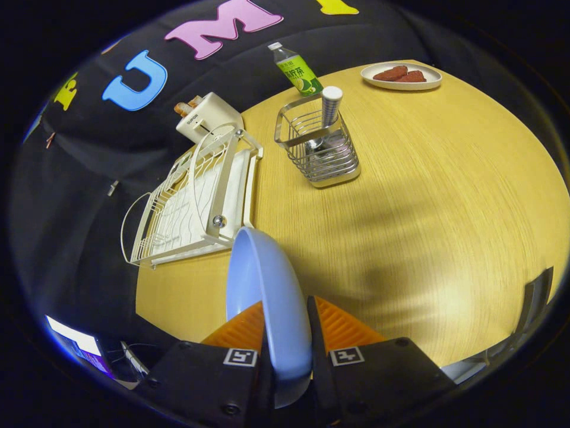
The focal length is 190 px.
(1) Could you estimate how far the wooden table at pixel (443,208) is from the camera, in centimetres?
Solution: 14.6 centimetres.
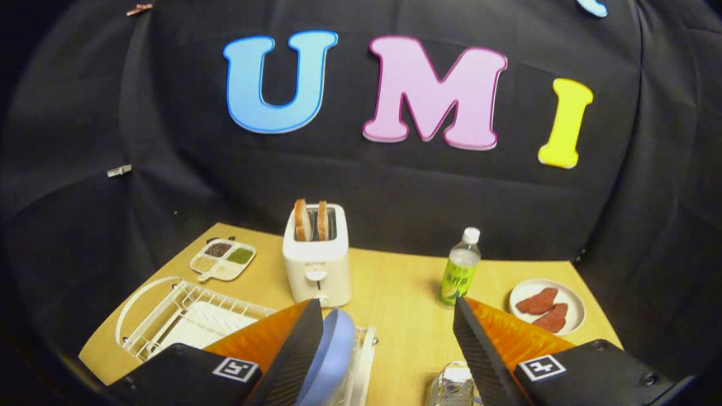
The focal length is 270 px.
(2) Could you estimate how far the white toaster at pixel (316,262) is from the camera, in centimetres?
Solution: 43.8 centimetres.
